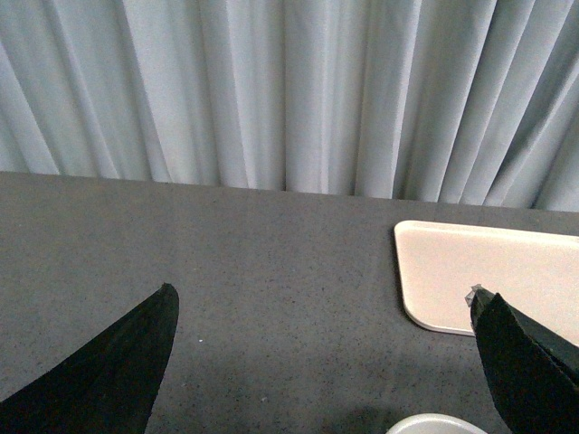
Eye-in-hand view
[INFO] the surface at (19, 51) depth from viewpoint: 609 mm
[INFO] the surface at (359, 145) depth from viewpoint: 631 mm
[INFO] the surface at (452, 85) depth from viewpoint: 527 mm
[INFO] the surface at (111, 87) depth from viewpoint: 636 mm
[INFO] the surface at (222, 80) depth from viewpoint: 583 mm
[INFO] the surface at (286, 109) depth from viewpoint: 615 mm
